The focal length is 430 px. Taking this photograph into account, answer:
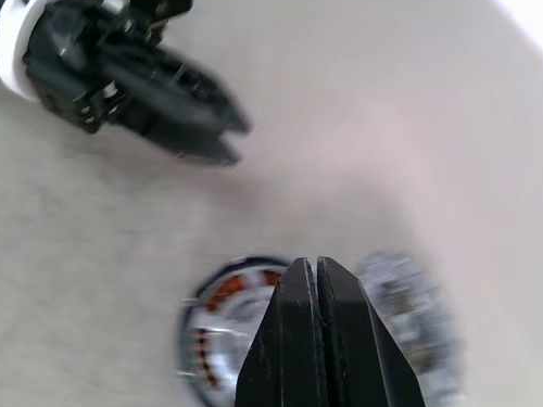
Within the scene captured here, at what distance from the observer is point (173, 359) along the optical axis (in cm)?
20.2

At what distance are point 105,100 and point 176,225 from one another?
0.080 m

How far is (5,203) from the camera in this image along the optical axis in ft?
0.749

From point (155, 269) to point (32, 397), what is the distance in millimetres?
81

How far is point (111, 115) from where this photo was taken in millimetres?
226

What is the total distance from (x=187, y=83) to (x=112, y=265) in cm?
10.3

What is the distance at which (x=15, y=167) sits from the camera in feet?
0.799

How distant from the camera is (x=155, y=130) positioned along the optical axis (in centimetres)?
23.2

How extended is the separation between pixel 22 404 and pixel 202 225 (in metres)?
0.127

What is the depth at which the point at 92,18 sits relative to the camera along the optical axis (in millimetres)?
201

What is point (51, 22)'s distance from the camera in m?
0.192

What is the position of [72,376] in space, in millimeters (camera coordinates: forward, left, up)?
(187, 89, -77)

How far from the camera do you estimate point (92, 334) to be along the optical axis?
200 millimetres

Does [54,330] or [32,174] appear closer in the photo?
[54,330]

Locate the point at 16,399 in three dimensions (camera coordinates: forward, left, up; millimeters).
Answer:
(176, 107, -83)

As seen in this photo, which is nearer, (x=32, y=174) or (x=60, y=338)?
(x=60, y=338)

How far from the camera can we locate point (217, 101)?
214 millimetres

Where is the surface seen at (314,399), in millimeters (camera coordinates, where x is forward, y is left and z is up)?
(61, -6, -28)

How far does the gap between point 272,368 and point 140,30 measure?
19.4 centimetres
